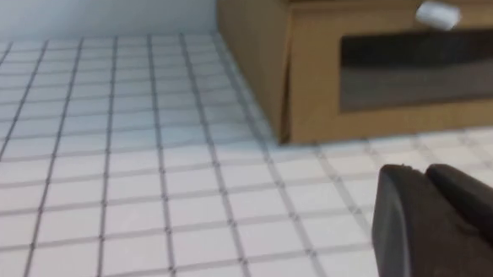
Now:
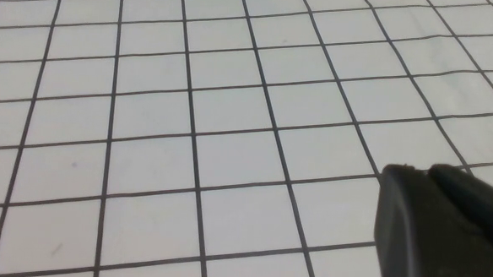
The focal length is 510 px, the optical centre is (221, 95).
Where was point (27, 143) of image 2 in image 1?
out of view
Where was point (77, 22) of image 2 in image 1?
[61, 206]
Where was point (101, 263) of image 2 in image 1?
out of view
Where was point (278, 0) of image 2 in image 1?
[249, 174]
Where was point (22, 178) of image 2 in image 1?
out of view
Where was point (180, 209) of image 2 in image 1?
out of view
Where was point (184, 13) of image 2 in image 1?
[163, 190]
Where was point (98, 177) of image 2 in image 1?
out of view
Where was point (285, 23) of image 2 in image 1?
[257, 197]
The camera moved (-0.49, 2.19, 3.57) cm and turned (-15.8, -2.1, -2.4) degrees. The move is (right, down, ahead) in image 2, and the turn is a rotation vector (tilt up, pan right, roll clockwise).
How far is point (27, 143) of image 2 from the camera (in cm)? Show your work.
Match in image 1: out of view, so can't triangulate
Depth ≈ 28.3 cm
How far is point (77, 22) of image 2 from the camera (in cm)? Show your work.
Match in image 1: (61, 206)
Lens distortion: small
Corrected for the turn = (61, 206) rotated by (15.8, 2.1, 2.4) degrees = (83, 57)
Disparity in y = 57 - 22 = 35 px
Pixels from centre = 57 - 95 = -38 px
Depth = (focal length × move down - pixels from centre × move ahead) / disparity = (510 × 2.19 - (-38) × 3.57) / 35 = (1116.9 - (-135.66)) / 35 = 1252.56 / 35 = 35.8 cm
